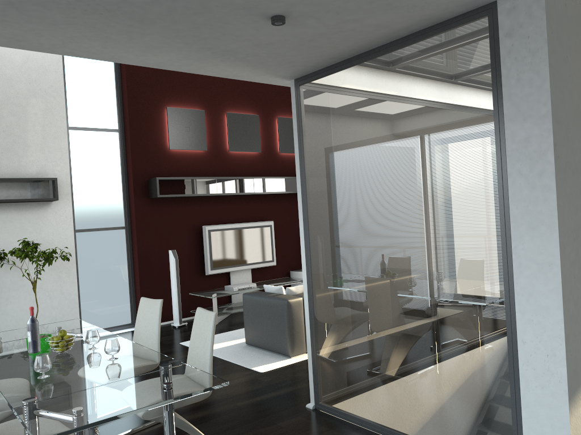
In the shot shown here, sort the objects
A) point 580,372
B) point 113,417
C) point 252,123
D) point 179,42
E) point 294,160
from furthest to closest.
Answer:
point 294,160 > point 252,123 > point 179,42 > point 580,372 > point 113,417

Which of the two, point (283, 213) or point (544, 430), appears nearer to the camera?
point (544, 430)

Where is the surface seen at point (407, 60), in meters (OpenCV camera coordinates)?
(0.75, -1.01, 3.23)

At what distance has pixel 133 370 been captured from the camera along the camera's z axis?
300 cm

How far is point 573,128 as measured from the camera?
8.89 feet

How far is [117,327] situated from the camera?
7633 mm

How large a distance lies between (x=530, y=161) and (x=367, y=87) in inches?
50.4

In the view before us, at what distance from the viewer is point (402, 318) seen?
337 centimetres

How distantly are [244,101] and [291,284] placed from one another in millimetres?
3466

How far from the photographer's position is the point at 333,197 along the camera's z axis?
3821 millimetres

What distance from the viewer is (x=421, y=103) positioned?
124 inches

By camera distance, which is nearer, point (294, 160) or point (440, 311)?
point (440, 311)

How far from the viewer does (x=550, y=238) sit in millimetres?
2585

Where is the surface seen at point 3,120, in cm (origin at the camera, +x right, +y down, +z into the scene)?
(-376, -127, 659)

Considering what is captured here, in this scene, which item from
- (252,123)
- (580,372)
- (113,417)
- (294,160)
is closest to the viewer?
(113,417)

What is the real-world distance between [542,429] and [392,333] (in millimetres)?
1051

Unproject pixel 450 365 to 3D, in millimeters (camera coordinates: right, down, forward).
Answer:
(984, 914, 3101)

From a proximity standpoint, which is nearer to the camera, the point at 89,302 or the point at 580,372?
the point at 580,372

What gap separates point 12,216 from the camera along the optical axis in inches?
261

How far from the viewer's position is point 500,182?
2.78 meters

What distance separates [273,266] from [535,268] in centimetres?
682

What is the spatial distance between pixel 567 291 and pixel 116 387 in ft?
7.94

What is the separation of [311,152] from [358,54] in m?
0.83
